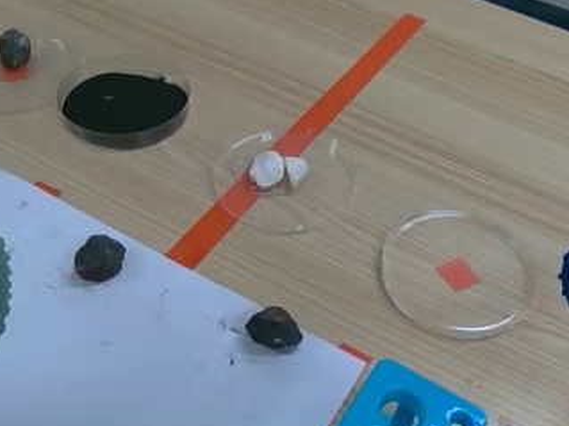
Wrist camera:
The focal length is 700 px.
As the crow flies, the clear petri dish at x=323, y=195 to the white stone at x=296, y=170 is two centimetres.
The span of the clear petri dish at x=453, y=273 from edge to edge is nine centimetres.
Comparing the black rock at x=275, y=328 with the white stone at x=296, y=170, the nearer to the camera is the black rock.
